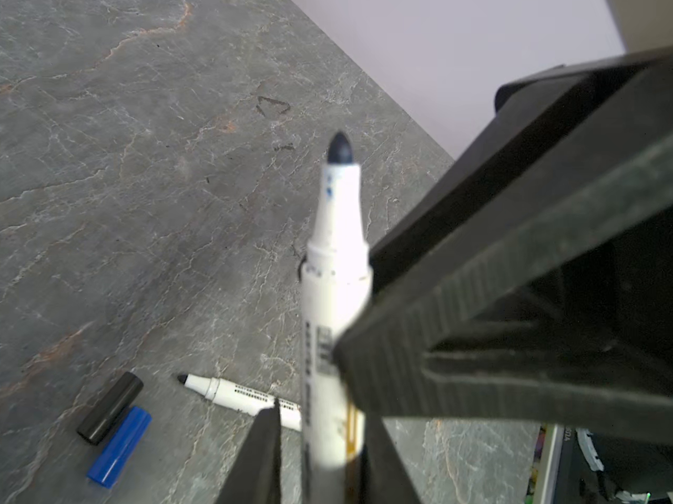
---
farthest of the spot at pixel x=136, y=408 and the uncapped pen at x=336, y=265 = spot at pixel x=136, y=408
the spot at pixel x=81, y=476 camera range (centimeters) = 17.7
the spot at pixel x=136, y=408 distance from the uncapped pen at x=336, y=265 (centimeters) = 18.7
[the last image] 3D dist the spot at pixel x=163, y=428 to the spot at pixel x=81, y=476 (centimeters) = 4.1
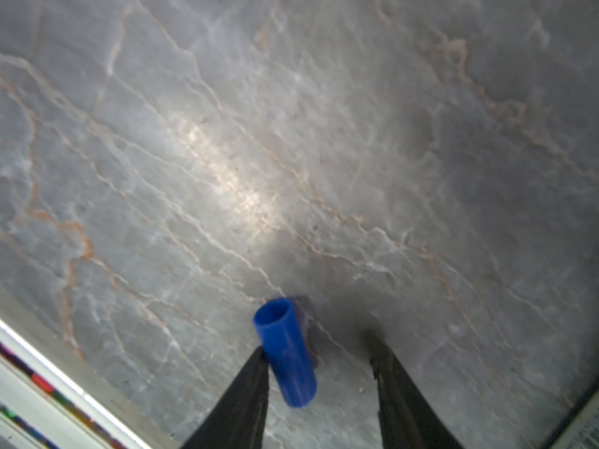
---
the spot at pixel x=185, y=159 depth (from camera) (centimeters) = 8.4
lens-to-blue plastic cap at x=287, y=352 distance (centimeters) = 8.8
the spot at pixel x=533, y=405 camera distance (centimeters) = 9.1
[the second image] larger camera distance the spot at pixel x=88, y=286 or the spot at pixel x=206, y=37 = spot at pixel x=88, y=286
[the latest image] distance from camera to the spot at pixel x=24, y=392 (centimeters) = 13.0
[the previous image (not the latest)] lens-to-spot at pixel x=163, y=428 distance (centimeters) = 20.4
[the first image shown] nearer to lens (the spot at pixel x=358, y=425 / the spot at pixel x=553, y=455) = spot at pixel x=358, y=425
